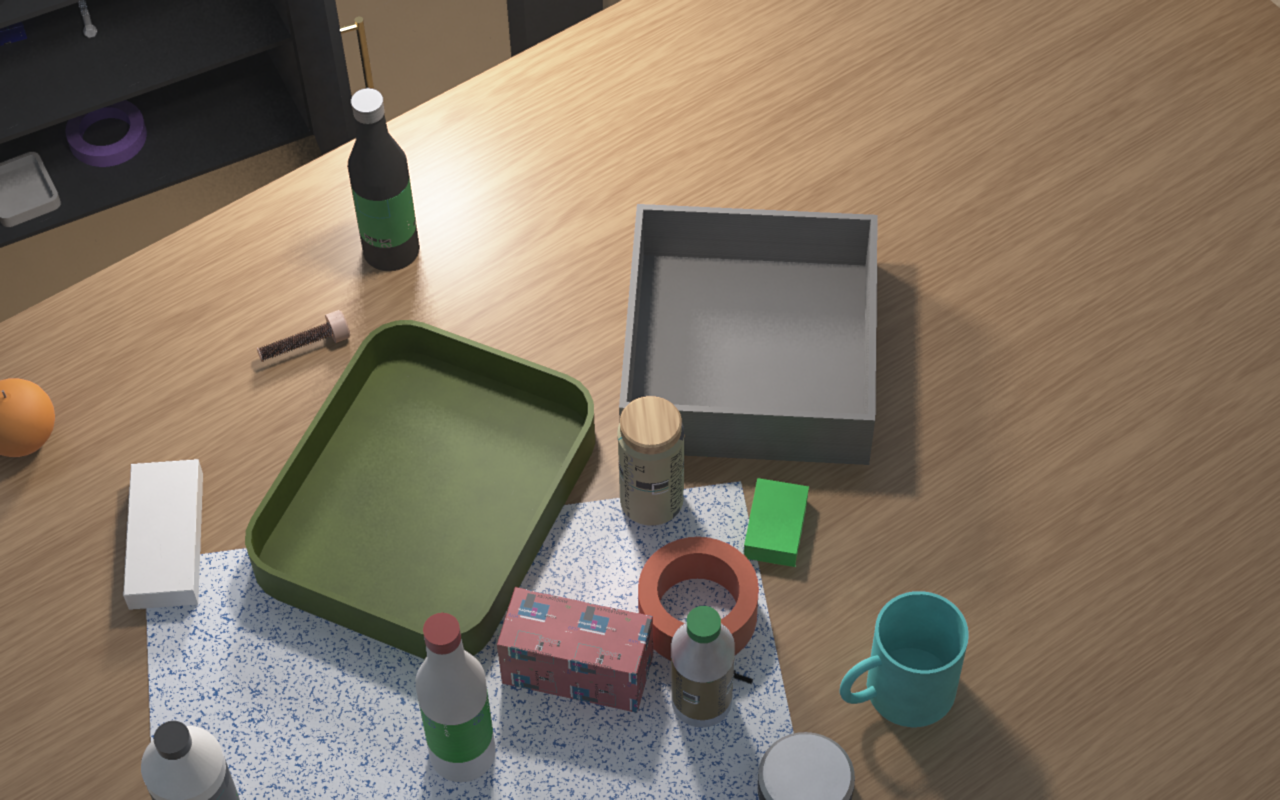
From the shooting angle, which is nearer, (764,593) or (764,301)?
(764,593)

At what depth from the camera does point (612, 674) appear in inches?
79.79

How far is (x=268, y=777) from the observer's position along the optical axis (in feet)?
6.715

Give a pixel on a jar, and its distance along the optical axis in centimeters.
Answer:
[651, 460], 209.0 centimeters

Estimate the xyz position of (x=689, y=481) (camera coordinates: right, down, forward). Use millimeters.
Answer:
(48, 79, 2221)

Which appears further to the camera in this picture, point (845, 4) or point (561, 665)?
point (845, 4)

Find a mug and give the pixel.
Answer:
(916, 645)

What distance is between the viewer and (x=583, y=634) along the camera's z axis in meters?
2.040

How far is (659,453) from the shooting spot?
2.089 metres

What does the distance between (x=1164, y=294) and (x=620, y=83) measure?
0.634 meters

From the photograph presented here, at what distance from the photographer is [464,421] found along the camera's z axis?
2.258 metres

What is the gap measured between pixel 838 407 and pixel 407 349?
0.437 m

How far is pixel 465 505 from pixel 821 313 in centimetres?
42.2

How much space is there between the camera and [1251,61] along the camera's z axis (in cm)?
252.2

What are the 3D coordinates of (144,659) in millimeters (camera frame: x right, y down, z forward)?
(-460, 241, 2117)

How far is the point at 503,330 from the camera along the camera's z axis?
2.326 meters

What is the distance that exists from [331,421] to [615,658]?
0.407 meters

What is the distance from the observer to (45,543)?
2189 mm

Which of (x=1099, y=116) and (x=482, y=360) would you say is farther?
(x=1099, y=116)
